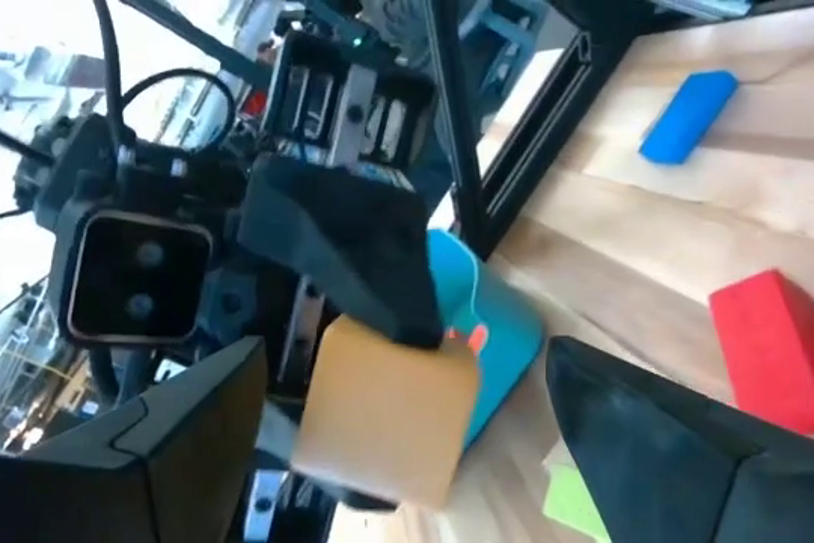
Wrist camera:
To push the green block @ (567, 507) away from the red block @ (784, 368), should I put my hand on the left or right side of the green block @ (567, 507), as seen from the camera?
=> Right
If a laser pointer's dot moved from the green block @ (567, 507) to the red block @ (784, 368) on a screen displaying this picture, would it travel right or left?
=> Right
